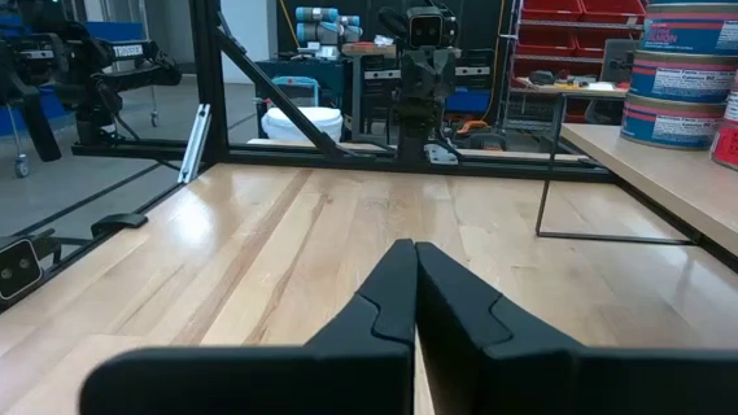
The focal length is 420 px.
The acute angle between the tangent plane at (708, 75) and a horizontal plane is 86 deg.
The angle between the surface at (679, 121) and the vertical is 3 deg.
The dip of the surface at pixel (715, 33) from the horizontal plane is 88 deg.
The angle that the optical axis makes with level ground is 24 deg.
